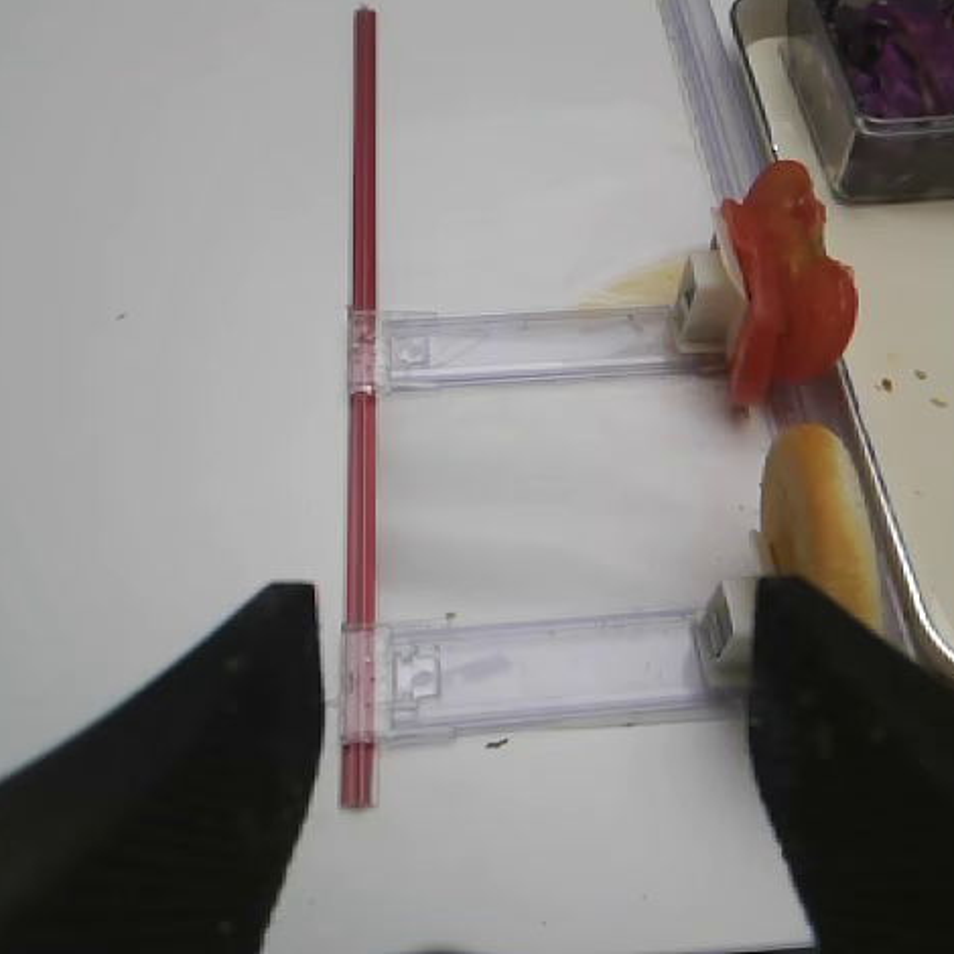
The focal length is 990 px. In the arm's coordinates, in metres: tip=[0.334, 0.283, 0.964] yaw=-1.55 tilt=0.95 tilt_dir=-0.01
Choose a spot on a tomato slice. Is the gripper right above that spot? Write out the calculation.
Tomato slice: pixel (798, 325)
Where the gripper would land: (500, 900)
Error right in the image: about 0.104 m
Error up in the image: about 0.180 m
Image right, in the arm's axes = (cos(yaw), sin(yaw)) = (cos(-1.55), sin(-1.55)) = (0.021, -1.000)
Image up, in the arm's axes = (-sin(yaw), cos(yaw)) = (1.000, 0.021)
Move = error right * image right + error up * image up = 0.104 * (0.021, -1.000) + 0.180 * (1.000, 0.021) = (0.182, -0.100) m
Goal = tip + move = (0.334, 0.283) + (0.182, -0.100) = (0.516, 0.183) m
Distance to move = sqrt(0.182^2 + (-0.100)^2) = 0.208 m
Lined up (within 0.02 m)? 0.208 >= 0.02, so no
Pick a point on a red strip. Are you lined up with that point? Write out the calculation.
Red strip: pixel (360, 553)
Where the gripper would land: (500, 900)
Error right in the image: about -0.052 m
Error up in the image: about 0.113 m
Image right, in the arm's axes = (cos(yaw), sin(yaw)) = (cos(-1.55), sin(-1.55)) = (0.021, -1.000)
Image up, in the arm's axes = (-sin(yaw), cos(yaw)) = (1.000, 0.021)
Move = error right * image right + error up * image up = -0.052 * (0.021, -1.000) + 0.113 * (1.000, 0.021) = (0.112, 0.054) m
Goal = tip + move = (0.334, 0.283) + (0.112, 0.054) = (0.446, 0.337) m
Distance to move = sqrt(0.112^2 + 0.054^2) = 0.124 m
Lined up (within 0.02 m)? 0.124 >= 0.02, so no
